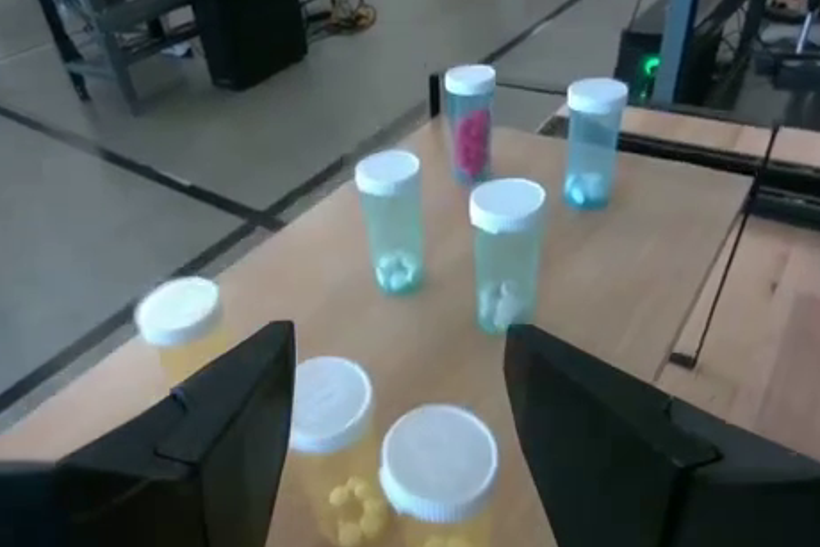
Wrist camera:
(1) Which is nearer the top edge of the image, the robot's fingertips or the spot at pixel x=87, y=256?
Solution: The spot at pixel x=87, y=256.
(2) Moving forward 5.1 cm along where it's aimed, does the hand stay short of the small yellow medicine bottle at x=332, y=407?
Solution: Nope.
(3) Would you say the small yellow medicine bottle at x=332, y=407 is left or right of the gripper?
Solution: Left.
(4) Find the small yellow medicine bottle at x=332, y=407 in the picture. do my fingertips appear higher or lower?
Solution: Higher.
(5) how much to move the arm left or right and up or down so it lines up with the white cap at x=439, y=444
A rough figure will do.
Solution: 1 cm to the right, then 3 cm down.
